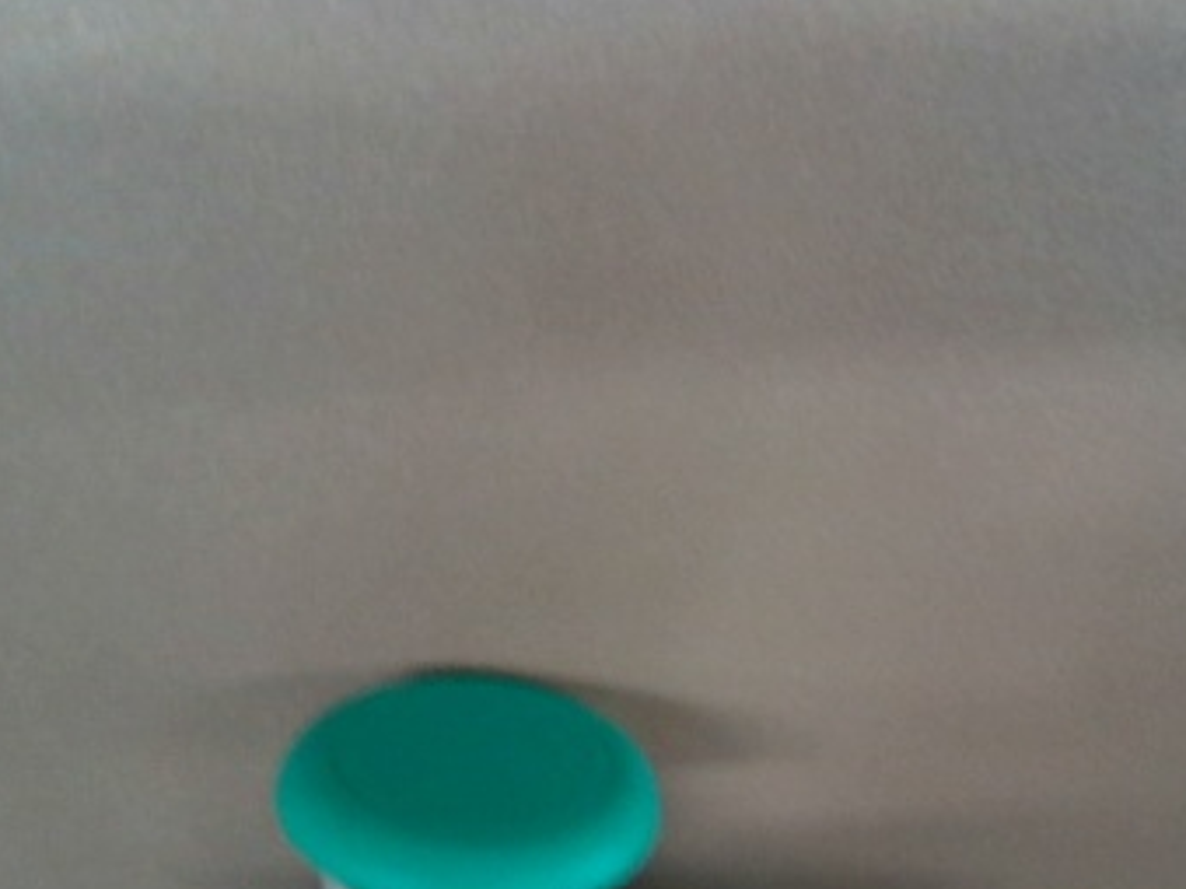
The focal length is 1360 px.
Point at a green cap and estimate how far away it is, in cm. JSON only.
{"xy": [467, 803], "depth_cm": 13.5}
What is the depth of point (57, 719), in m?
0.156
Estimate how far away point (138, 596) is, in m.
0.150
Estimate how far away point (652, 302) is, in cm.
13.9
